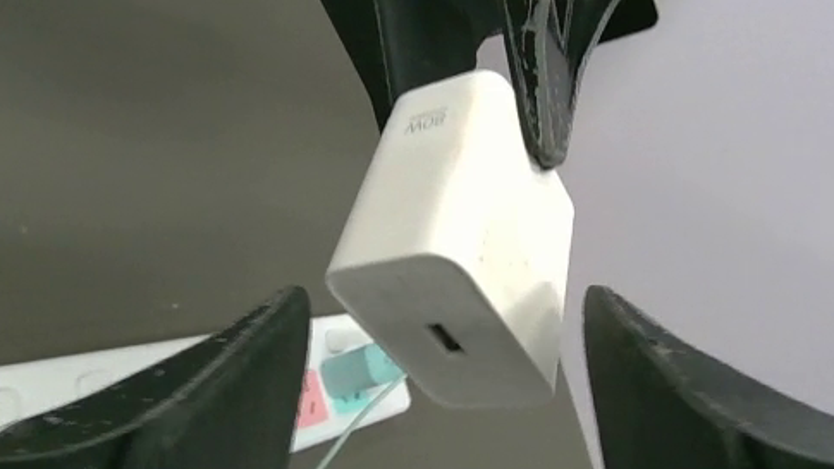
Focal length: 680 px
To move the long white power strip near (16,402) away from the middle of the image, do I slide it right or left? left
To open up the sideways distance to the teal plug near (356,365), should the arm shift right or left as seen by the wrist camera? right
